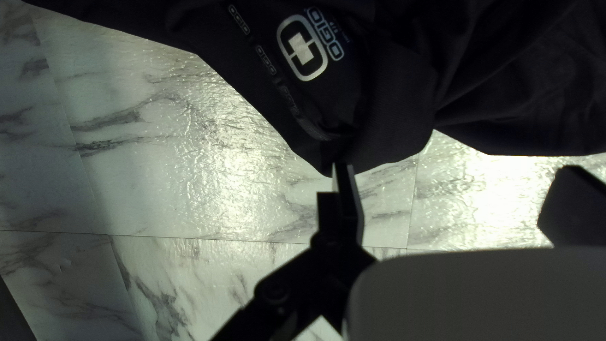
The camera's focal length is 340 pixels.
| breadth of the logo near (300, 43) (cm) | 2.5 |
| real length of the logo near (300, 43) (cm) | 3.9 |
